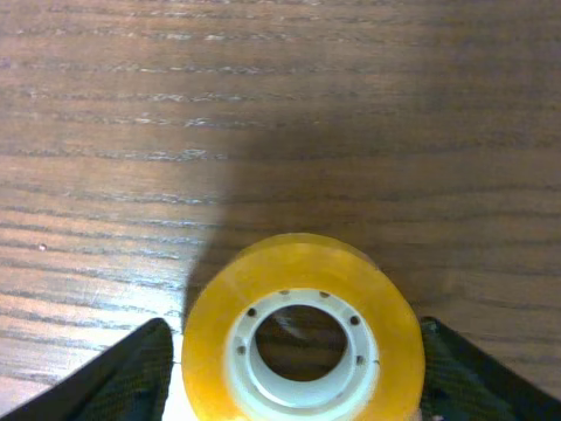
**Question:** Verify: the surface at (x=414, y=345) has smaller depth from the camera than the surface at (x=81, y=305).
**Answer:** yes

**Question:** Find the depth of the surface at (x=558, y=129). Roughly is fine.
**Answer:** 10 centimeters

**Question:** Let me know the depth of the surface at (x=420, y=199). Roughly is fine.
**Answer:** 10 centimeters

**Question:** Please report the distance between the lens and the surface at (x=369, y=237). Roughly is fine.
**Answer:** 10 centimeters

